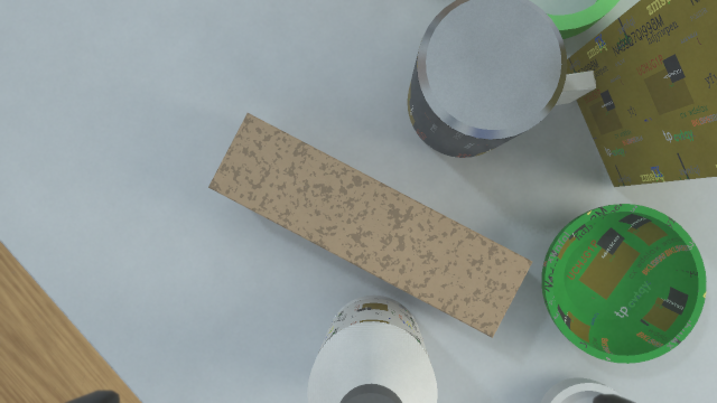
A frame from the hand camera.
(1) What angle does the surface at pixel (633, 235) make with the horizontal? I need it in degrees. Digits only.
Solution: 41
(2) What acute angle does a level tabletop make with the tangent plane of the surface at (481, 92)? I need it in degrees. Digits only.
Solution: 0
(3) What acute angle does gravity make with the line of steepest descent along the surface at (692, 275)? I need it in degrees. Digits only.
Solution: 7
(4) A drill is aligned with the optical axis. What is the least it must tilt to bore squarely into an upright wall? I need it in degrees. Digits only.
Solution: 88
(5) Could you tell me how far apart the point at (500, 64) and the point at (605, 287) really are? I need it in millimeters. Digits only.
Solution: 182
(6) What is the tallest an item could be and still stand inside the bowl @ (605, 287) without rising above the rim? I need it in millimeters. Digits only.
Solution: 30
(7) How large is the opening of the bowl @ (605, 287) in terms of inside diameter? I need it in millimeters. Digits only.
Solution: 87
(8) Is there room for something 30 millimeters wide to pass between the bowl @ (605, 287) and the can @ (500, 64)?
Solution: yep
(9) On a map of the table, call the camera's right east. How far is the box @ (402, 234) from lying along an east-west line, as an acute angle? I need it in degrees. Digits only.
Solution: 28
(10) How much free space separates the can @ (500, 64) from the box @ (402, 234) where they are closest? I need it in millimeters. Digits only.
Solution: 38
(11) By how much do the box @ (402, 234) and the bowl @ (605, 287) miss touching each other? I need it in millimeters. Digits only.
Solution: 14
